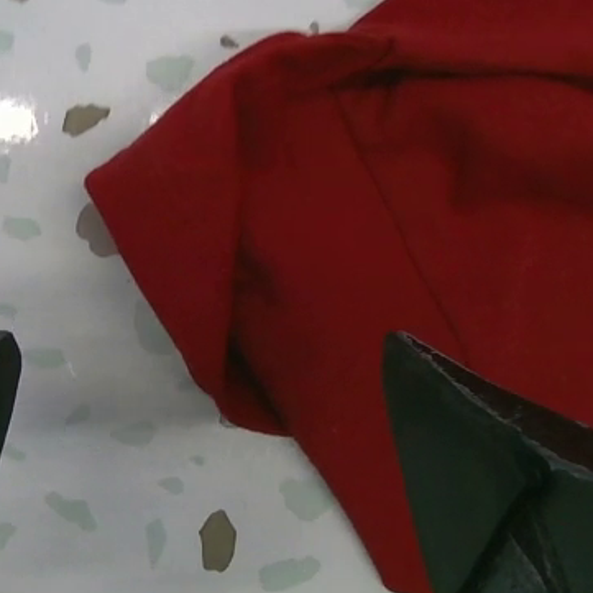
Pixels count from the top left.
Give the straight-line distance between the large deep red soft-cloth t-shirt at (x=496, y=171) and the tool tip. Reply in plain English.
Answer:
My estimate: 4.9 inches.
